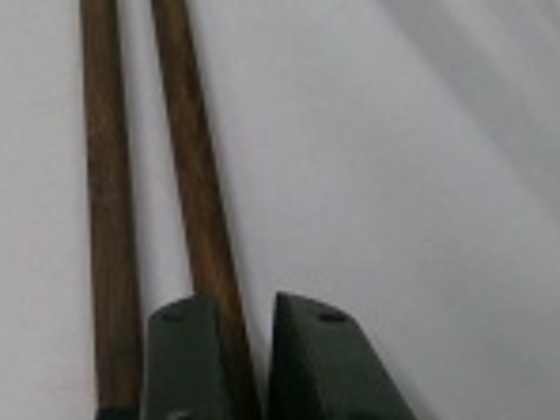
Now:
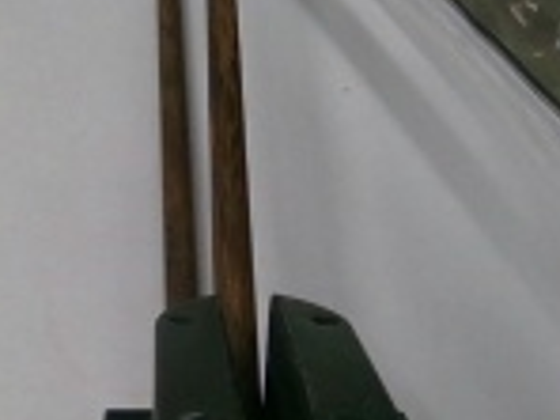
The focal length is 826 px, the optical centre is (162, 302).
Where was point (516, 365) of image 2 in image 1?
[551, 333]
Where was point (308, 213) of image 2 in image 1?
[275, 138]
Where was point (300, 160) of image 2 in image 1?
[264, 68]
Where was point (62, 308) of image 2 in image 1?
out of view
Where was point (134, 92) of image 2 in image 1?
out of view
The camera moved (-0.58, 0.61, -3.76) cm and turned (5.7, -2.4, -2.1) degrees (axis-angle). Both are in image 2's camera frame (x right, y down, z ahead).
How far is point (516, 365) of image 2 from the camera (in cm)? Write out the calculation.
In image 1: (551, 333)
Lens distortion: small
Without the rotation = (551, 333) rotated by (-5.7, 2.4, 2.1) degrees = (595, 433)
Parallax in x = 595 - 516 = 79 px
Pixels from centre = 595 - 162 = 433 px
Depth = (focal length · move right - pixels from centre · move ahead) / parallax = (826 · (-0.58) - 433 · (-3.76)) / 79 = (-479.08 - (-1628.08)) / 79 = 1149 / 79 = 14.5 cm
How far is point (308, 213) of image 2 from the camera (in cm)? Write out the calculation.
In image 1: (275, 138)
Lens distortion: small
Without the rotation = (275, 138) rotated by (-5.7, 2.4, 2.1) degrees = (313, 226)
Parallax in y = 226 - 213 = 13 px
Pixels from centre = 226 - 302 = -76 px
Depth = (focal length · move down - pixels from centre · move ahead) / parallax = (826 · 0.61 - (-76) · (-3.76)) / 13 = (503.86 - 285.76) / 13 = 218.1 / 13 = 16.8 cm
